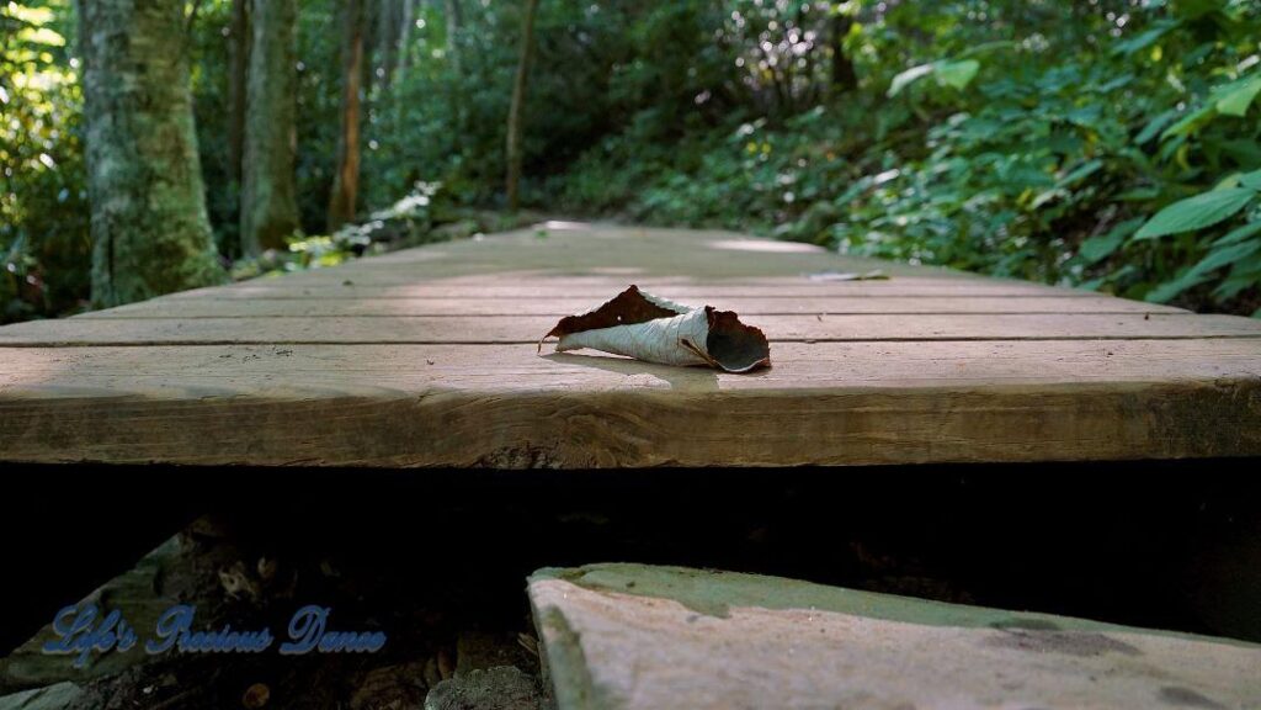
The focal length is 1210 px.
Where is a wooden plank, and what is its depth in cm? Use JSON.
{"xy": [583, 303], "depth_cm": 93.9}
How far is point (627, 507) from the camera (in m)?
0.836
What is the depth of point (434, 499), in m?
0.850
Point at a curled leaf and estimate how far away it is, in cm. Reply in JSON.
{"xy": [665, 334], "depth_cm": 71.0}
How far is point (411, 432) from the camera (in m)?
0.656
